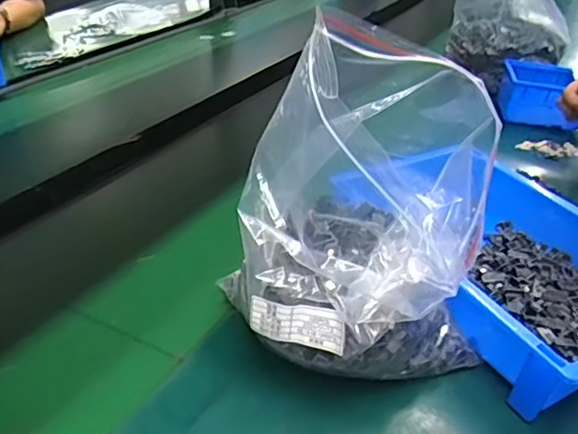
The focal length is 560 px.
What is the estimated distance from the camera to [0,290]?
2.004 feet

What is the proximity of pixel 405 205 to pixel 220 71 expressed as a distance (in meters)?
1.187

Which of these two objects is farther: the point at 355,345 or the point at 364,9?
the point at 364,9

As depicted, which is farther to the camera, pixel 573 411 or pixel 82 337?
pixel 82 337

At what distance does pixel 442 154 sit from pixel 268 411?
237 millimetres

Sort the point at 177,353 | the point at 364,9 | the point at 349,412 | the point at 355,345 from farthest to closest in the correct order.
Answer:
the point at 364,9 → the point at 177,353 → the point at 349,412 → the point at 355,345

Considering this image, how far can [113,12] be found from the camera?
4.509 ft

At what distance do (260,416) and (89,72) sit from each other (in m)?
0.912

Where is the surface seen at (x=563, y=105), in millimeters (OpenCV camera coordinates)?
(403, -162, 826)

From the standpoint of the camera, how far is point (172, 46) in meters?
1.351

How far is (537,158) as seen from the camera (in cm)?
85.3

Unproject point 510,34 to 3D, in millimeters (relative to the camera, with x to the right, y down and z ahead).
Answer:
(392, -319, 1004)

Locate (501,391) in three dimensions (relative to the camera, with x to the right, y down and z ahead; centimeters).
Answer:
(17.8, 14.6, 45.6)

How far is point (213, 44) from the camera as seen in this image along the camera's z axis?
4.618 ft

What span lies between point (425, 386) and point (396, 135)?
21.0 centimetres

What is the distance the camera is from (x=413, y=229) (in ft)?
1.465

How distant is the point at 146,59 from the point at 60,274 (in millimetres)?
802

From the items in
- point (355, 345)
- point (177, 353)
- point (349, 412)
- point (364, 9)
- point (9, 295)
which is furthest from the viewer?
point (364, 9)

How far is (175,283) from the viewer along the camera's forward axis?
55.0 centimetres

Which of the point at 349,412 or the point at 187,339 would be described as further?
the point at 187,339

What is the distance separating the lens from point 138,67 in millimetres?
1322

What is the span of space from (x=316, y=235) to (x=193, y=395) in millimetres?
160

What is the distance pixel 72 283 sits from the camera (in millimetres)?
668
